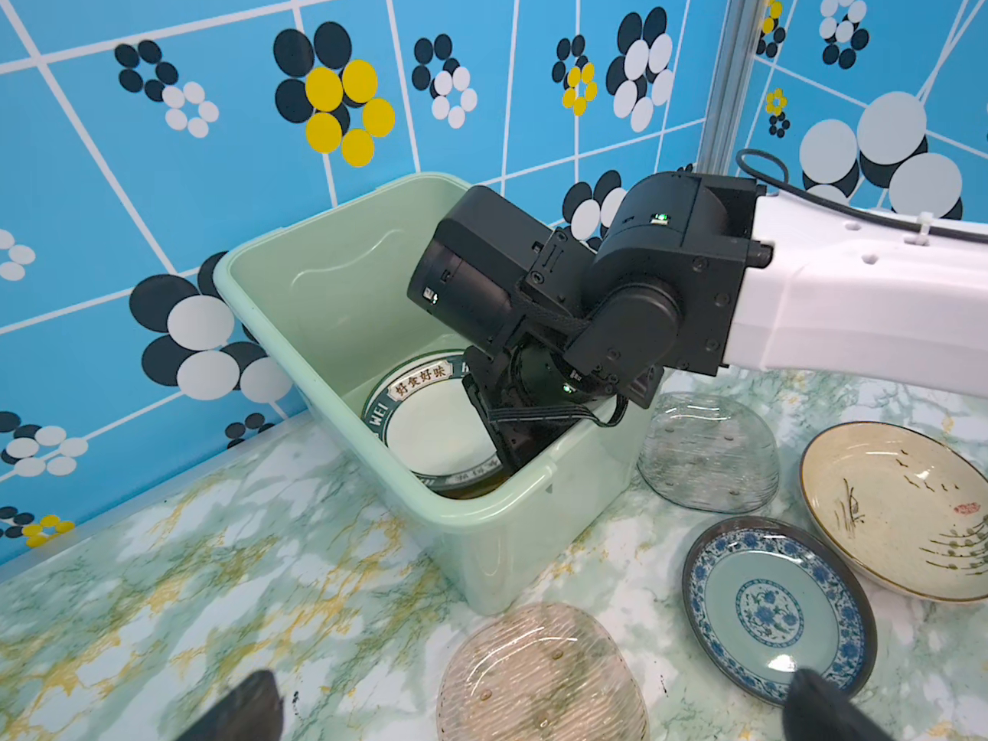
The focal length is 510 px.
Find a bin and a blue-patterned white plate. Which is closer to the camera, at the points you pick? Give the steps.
Bin: at (316, 282), depth ~ 52.1 cm
Blue-patterned white plate: at (780, 614), depth ~ 43.2 cm
Compare the depths: 43.2 < 52.1
Answer: blue-patterned white plate
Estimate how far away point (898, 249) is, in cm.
20.3
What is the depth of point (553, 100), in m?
0.617
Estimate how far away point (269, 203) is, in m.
0.482
